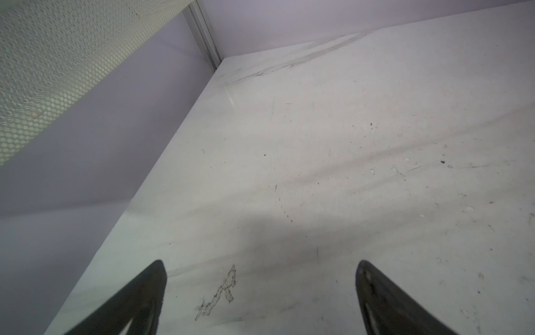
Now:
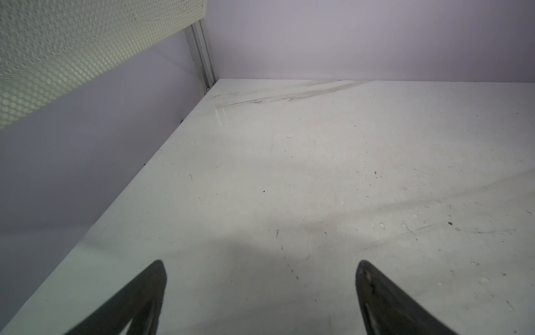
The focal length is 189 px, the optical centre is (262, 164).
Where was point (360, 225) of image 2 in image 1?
[351, 173]
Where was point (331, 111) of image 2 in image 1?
[331, 70]
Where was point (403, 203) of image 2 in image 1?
[396, 149]
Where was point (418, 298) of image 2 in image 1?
[399, 228]
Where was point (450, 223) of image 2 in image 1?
[442, 161]
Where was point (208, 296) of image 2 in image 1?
[221, 240]
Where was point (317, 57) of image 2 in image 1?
[318, 15]
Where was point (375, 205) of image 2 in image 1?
[367, 154]
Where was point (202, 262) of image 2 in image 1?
[215, 216]
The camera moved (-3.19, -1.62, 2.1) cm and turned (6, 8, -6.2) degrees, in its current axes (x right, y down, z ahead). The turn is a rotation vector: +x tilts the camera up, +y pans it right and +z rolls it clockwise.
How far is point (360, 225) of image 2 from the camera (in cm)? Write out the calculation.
Match in image 1: (351, 173)
Lens distortion: small
Corrected for the turn = (351, 173) rotated by (-6, -8, 6.2) degrees = (319, 200)
Shift in x = 319 - 360 = -41 px
Pixels from centre = 319 - 262 = 57 px
Depth = (focal length * move right - pixels from centre * move ahead) / shift = (189 * (-3.19) - 57 * 2.1) / (-41) = (-602.91 - 119.7) / (-41) = -722.61 / (-41) = 17.6 cm
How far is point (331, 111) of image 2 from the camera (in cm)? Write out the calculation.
Match in image 1: (331, 70)
Lens distortion: small, but non-square pixels can throw off triangulation
Depth ~ 30.0 cm
